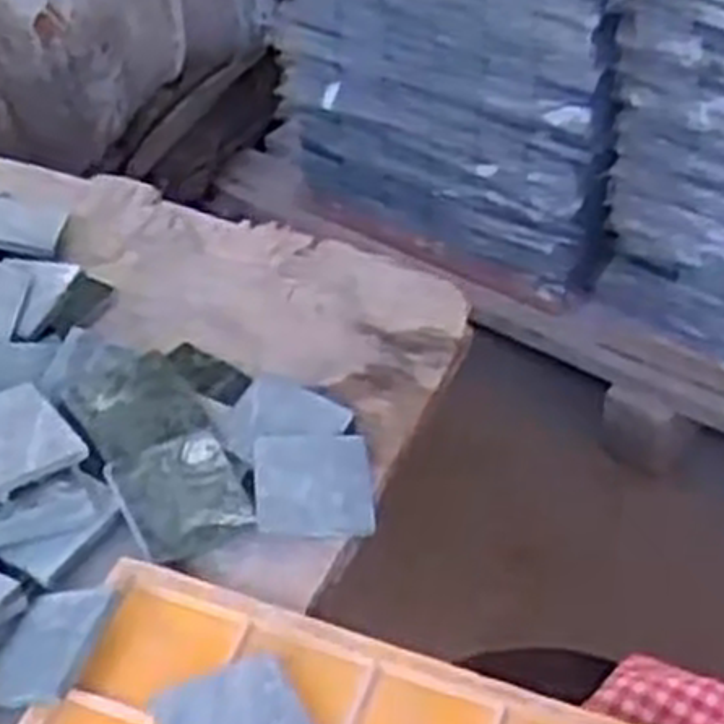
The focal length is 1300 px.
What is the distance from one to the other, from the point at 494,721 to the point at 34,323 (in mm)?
278

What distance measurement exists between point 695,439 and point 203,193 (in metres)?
0.606

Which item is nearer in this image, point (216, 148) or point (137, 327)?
point (137, 327)

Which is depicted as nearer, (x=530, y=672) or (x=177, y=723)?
(x=177, y=723)

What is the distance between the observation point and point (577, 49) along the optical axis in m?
1.079

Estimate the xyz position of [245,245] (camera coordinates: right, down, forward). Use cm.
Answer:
(-6.2, -6.3, 70.6)

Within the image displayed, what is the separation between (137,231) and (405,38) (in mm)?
583

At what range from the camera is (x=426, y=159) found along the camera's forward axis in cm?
126.4

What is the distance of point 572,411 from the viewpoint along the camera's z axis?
4.045 ft

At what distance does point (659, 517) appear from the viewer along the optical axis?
1.164 meters

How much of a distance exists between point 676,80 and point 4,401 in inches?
25.76

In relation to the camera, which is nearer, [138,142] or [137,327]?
[137,327]

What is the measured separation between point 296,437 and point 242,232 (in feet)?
0.598

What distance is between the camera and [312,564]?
54.1 centimetres

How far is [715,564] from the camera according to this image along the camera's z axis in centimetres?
113.0

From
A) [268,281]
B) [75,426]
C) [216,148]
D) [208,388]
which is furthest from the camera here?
[216,148]

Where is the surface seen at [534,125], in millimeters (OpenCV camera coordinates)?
(157, -214, 1162)

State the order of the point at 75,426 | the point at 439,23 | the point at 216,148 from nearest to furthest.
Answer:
1. the point at 75,426
2. the point at 439,23
3. the point at 216,148

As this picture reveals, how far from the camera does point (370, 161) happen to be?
51.81 inches

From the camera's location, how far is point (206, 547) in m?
0.540

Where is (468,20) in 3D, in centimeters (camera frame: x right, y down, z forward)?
(9.6, -30.9, 116.3)

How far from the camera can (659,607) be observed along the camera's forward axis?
1111mm
